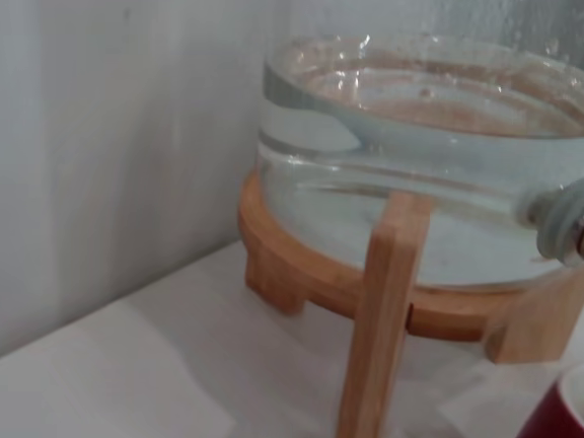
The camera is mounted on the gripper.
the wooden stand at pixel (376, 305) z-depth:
18.2 centimetres.
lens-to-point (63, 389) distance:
29.7 centimetres.
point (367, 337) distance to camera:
18.8 centimetres.
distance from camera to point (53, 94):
28.8 centimetres.
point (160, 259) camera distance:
39.1 centimetres.
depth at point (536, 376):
33.8 centimetres.
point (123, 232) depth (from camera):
35.7 centimetres.
